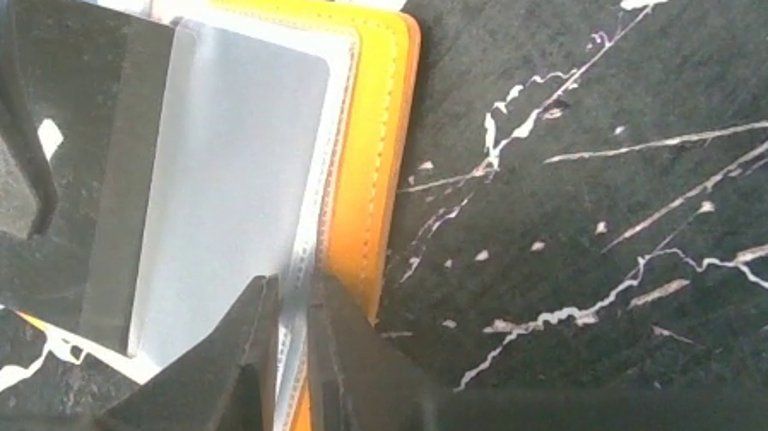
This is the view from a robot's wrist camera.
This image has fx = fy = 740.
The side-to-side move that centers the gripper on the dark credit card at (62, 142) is 0.061 m to the left.
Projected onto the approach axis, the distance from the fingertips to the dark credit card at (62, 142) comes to 0.056 m.
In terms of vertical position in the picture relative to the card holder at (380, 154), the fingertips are further down.
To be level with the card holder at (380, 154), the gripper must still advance 0.014 m.
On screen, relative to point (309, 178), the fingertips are lower.
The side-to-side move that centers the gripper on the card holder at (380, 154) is 0.017 m to the right.
